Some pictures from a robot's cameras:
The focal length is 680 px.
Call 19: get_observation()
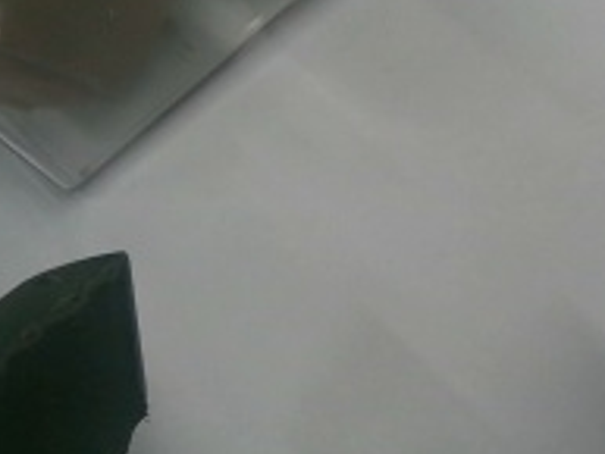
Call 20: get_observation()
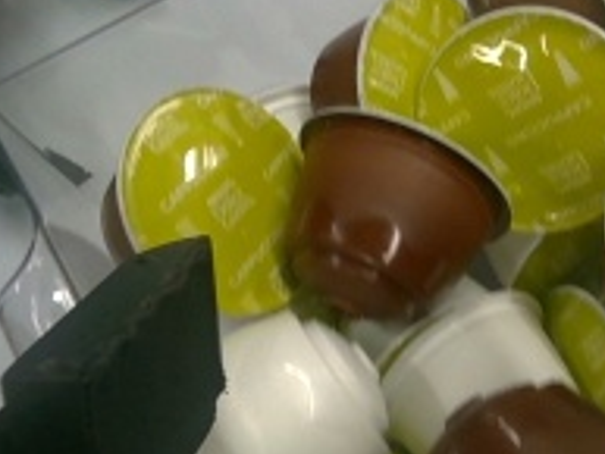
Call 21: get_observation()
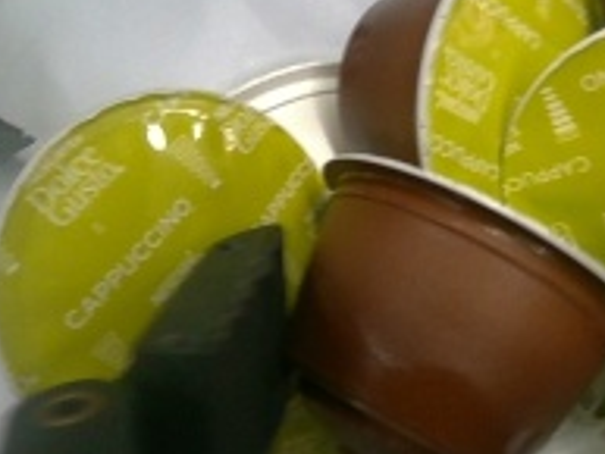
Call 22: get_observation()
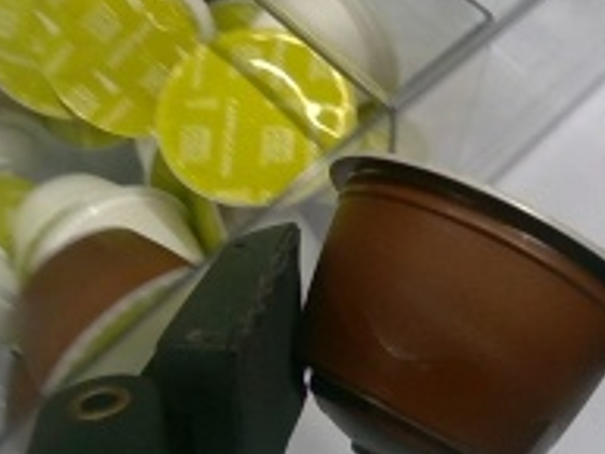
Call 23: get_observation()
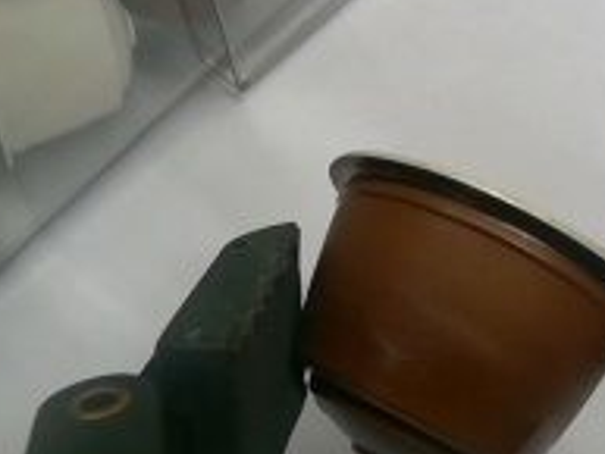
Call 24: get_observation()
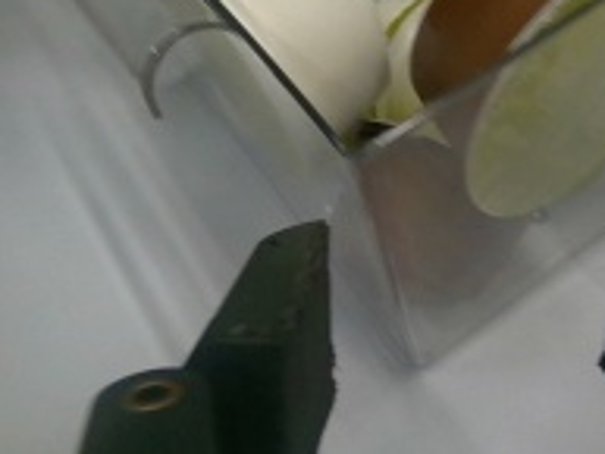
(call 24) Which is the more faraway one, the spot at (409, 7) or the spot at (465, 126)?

spot at (409, 7)

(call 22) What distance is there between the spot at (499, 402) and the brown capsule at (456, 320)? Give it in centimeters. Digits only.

1.0

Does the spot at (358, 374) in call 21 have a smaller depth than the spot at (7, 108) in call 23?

Yes

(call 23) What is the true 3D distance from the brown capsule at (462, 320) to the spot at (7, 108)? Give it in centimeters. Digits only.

11.1

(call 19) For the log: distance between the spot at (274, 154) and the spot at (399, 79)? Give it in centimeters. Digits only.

3.3

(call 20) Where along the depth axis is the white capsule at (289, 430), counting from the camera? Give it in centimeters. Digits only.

12.5

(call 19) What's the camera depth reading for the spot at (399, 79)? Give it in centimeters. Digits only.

15.0

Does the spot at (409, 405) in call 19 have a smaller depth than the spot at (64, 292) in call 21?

No

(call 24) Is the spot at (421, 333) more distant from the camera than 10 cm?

Yes

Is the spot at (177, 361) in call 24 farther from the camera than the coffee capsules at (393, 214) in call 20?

Yes

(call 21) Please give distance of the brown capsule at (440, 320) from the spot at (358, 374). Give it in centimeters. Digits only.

1.1

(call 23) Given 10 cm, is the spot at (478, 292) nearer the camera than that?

Yes

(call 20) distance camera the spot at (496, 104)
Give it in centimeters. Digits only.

15.1

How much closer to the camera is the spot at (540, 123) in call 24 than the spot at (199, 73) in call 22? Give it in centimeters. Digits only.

7.0

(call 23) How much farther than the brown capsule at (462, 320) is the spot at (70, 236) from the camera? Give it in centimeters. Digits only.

10.7

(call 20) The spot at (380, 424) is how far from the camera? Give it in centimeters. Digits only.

13.4

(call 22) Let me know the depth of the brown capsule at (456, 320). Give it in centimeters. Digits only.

7.1

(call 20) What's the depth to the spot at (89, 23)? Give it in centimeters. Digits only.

29.5

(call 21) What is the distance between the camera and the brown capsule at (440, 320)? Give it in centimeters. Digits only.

7.4

